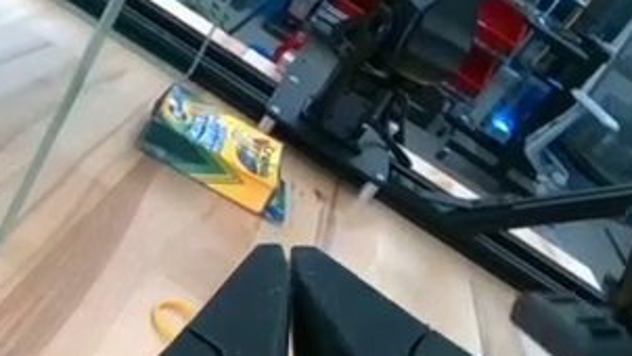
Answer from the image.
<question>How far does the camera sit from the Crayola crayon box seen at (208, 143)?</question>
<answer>The Crayola crayon box seen at (208, 143) sits about 47.3 centimeters away.</answer>
